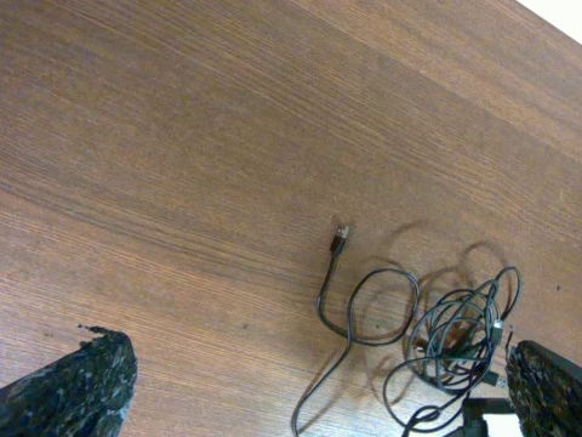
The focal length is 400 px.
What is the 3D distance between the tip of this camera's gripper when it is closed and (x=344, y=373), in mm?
326

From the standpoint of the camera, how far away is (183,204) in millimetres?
365

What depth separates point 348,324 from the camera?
391 millimetres

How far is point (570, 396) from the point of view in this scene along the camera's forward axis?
7.0 cm

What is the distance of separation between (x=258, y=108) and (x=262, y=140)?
3.0 cm

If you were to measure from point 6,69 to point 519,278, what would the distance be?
54.2 centimetres

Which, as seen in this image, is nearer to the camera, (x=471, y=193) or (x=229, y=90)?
(x=229, y=90)

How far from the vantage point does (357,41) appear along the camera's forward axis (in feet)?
1.320

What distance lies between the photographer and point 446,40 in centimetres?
42.6

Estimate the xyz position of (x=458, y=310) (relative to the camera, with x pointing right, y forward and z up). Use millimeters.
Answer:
(183, 411, -100)

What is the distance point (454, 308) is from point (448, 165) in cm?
15.9

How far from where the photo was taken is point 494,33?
0.440m

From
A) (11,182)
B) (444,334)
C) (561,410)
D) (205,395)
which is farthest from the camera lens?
(444,334)

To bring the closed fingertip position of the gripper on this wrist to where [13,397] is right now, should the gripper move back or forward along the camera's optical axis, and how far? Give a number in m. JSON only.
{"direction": "back", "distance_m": 0.029}

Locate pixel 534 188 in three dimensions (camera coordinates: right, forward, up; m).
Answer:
(0.294, 0.447, 0.036)

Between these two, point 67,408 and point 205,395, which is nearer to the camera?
point 67,408

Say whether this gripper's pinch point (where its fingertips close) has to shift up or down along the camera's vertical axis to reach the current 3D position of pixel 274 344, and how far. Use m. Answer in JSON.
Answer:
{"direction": "down", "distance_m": 0.086}

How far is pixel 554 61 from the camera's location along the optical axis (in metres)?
0.458

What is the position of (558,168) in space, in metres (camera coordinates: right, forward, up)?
(0.332, 0.456, 0.063)

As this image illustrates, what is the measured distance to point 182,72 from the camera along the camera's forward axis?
14.44 inches

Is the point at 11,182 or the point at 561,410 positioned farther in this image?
the point at 11,182

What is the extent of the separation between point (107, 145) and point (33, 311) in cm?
14.8

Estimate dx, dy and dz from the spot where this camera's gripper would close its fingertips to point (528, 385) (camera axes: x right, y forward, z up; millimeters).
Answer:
(46, -10, -4)

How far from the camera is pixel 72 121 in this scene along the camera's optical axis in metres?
0.348

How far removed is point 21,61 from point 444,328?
46.1cm

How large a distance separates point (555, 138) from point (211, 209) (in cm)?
41.9

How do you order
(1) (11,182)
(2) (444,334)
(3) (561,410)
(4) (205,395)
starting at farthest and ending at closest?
(2) (444,334)
(4) (205,395)
(1) (11,182)
(3) (561,410)
